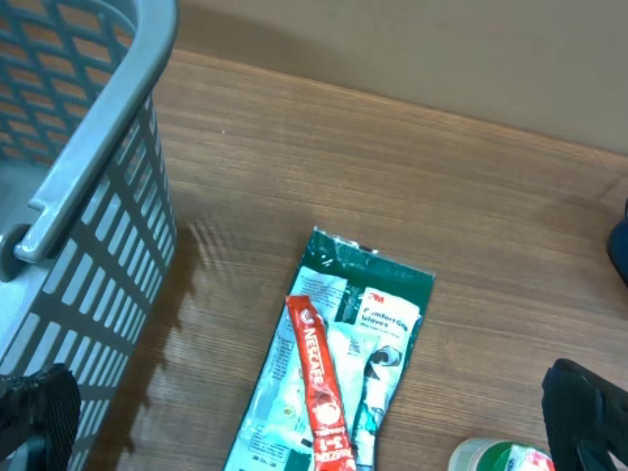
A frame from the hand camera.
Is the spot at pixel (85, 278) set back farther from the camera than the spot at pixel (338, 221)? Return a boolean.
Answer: False
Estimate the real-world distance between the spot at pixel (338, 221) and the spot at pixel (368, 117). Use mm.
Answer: 153 mm.
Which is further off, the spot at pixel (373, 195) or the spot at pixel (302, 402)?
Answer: The spot at pixel (373, 195).
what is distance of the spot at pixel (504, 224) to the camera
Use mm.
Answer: 493 mm.
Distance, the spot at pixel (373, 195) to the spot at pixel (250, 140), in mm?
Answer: 160 mm.
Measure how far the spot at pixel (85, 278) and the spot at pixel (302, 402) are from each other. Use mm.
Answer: 215 mm.
